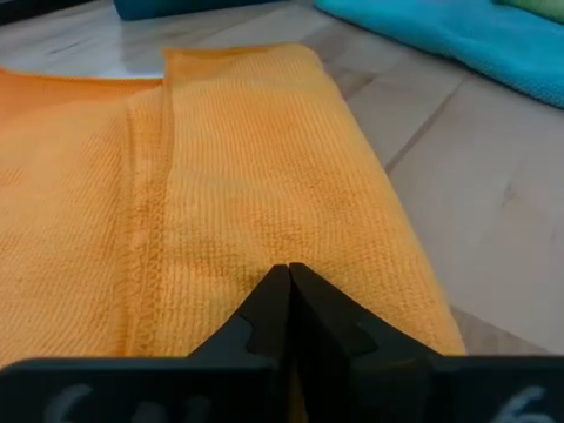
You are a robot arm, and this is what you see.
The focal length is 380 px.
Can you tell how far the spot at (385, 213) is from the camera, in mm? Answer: 121 millimetres
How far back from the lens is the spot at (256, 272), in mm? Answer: 108 millimetres
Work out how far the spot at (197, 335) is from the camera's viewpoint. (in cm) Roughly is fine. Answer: 10 centimetres
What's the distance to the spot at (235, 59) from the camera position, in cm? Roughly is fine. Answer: 22 centimetres
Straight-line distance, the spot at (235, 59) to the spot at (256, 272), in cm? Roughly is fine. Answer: 16 centimetres
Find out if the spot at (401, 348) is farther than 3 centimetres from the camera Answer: yes
